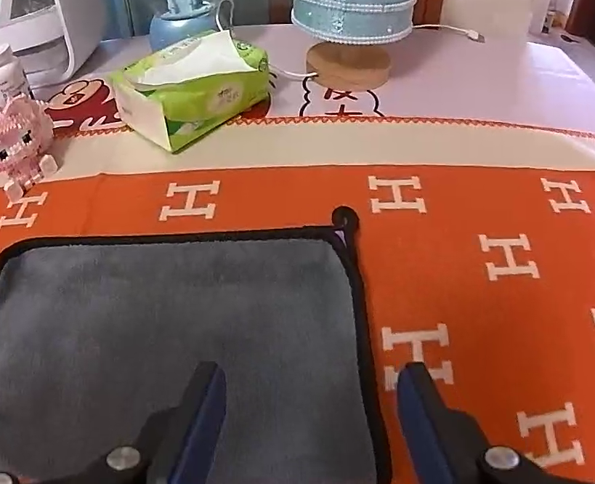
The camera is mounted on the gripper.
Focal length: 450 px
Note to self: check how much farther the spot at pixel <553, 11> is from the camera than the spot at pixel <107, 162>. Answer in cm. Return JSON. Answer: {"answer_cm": 196.1}
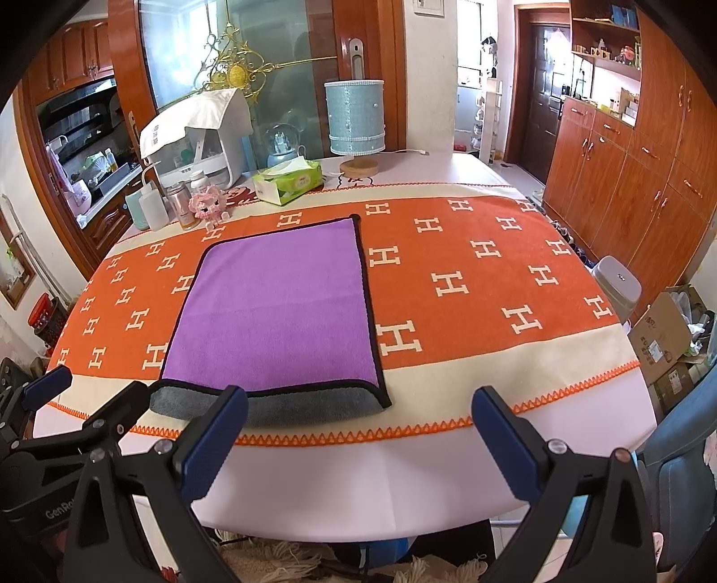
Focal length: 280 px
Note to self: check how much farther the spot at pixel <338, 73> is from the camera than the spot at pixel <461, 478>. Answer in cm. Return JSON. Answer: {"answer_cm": 36.2}
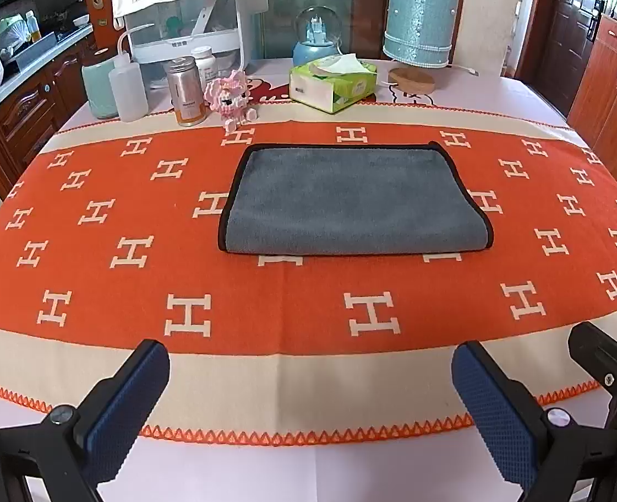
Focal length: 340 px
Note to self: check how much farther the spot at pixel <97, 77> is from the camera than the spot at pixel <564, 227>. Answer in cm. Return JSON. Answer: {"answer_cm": 11.0}
